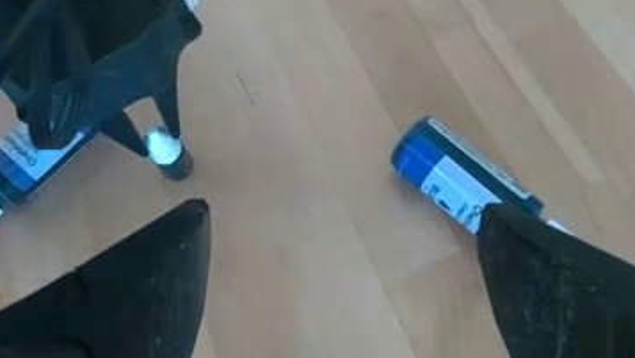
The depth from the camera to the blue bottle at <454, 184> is 298 mm.
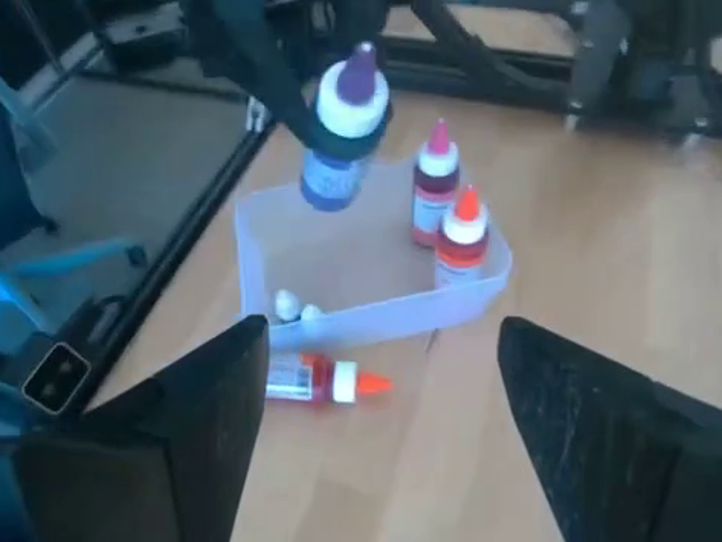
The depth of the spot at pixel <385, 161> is 504 mm.
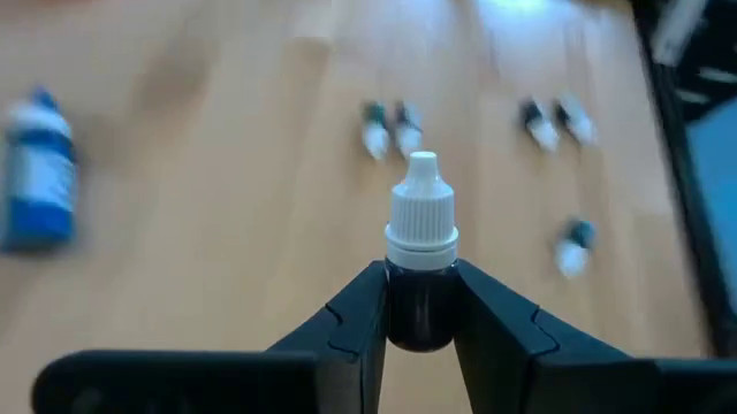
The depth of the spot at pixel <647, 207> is 325 mm.
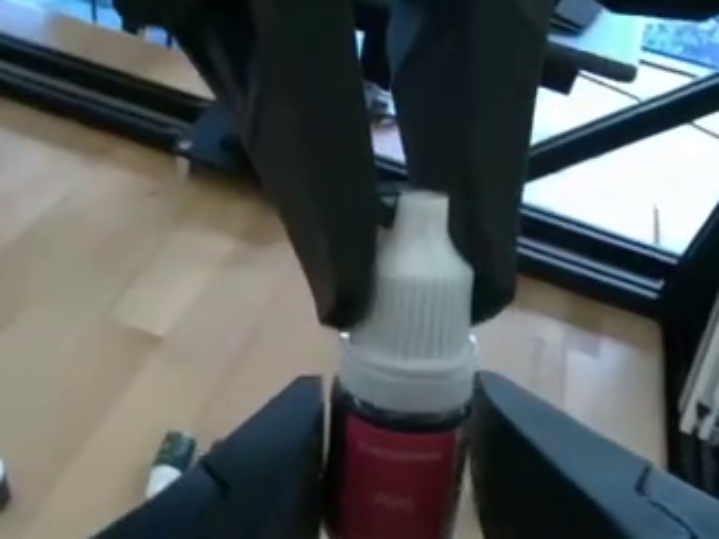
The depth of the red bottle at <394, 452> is 92 mm.
